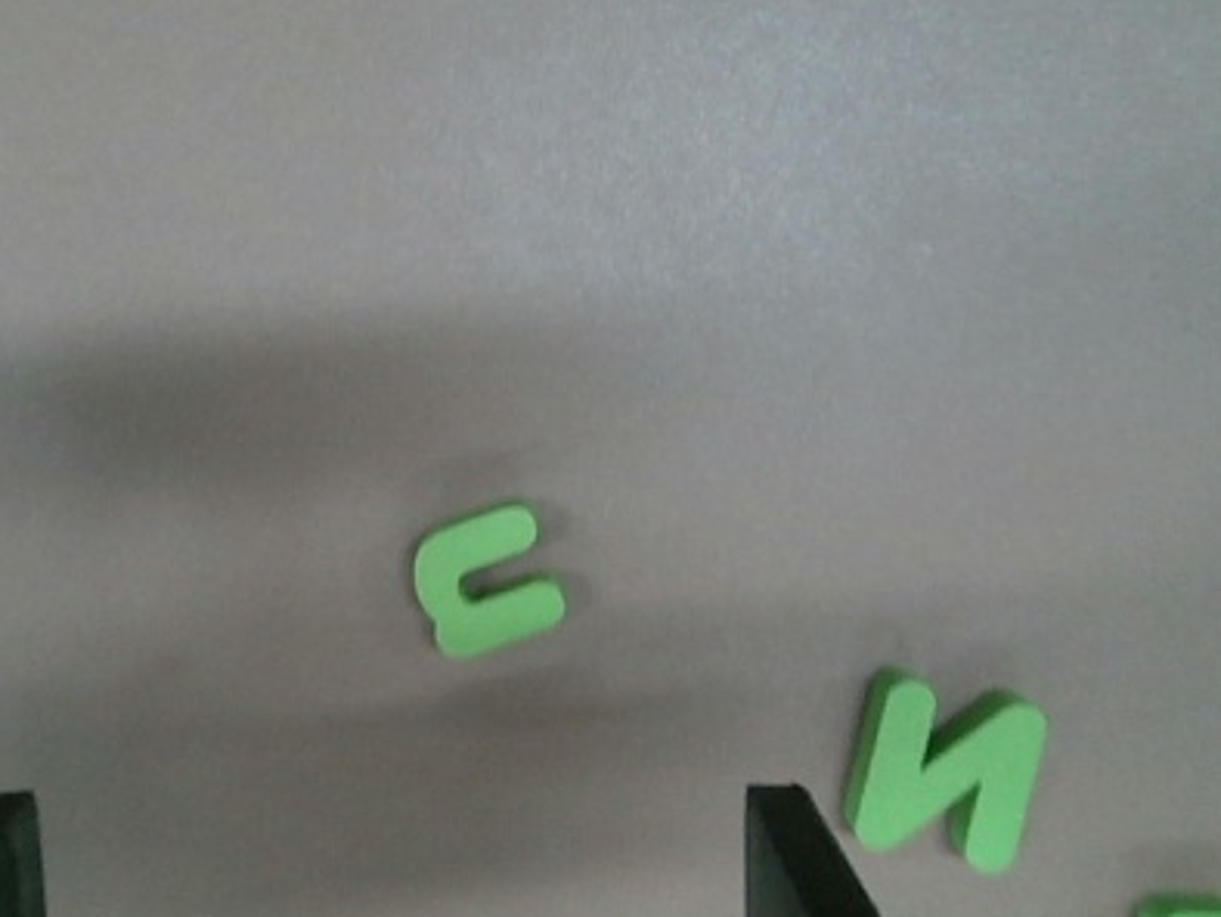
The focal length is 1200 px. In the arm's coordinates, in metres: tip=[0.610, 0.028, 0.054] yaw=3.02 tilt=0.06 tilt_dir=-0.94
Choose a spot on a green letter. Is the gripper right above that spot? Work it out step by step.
Green letter: at (974, 772)
Spot straight below the gripper: (426, 672)
Error right in the image ≈ 0.099 m
Error up in the image ≈ -0.017 m
Image right, in the arm's axes = (cos(yaw), sin(yaw)) = (cos(3.02), sin(3.02)) = (-0.993, 0.121)
Image up, in the arm's axes = (-sin(yaw), cos(yaw)) = (-0.121, -0.993)
Move = error right × image right + error up × image up = 0.099 × (-0.993, 0.121) + (-0.017) × (-0.121, -0.993) = (-0.096, 0.029) m
New position = tip + move = (0.610, 0.028) + (-0.096, 0.029) = (0.514, 0.057) m
Length of the move = √((-0.096)² + 0.029²) = 0.100 m
Lined up (within 0.02 m)? 0.100 ≥ 0.02, so no
